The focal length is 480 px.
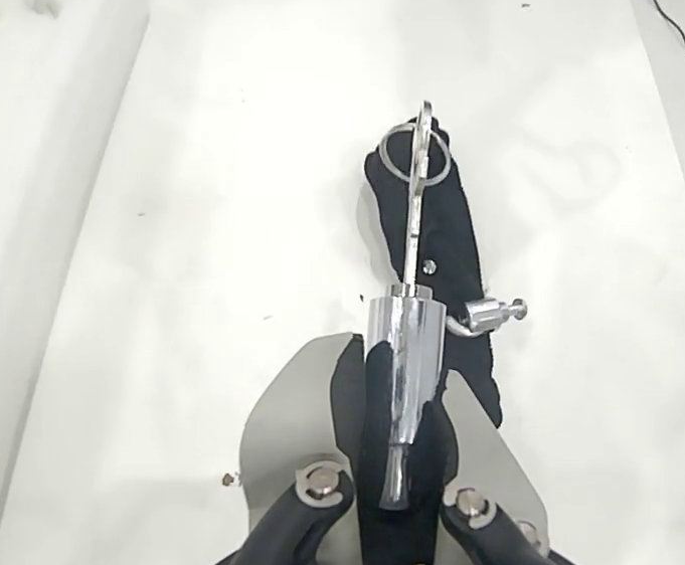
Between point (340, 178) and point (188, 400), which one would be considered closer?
point (188, 400)

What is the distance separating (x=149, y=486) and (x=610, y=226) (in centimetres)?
29.1

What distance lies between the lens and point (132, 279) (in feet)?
0.765

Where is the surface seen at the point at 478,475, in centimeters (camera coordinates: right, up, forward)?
(2.6, -3.7, 8.7)

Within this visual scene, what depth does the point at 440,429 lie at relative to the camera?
0.330ft

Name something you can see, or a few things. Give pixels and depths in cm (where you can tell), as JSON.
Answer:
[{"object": "key", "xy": [412, 216]}, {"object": "lock cylinder", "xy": [407, 343], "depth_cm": 12.1}]

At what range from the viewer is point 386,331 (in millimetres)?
121

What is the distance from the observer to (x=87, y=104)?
0.243m

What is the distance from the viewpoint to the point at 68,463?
0.193 m

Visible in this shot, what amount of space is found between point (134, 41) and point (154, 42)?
0.50 inches

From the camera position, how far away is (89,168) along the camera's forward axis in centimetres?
24.8

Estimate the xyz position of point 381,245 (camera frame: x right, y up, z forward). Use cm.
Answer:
(2.1, 1.9, 26.2)

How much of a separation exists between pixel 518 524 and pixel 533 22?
1.258ft

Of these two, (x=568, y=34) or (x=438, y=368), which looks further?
(x=568, y=34)

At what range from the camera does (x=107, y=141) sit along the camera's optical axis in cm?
26.5

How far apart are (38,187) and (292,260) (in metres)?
0.106

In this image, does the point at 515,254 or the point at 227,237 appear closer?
the point at 227,237

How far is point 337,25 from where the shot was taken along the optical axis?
12.98 inches
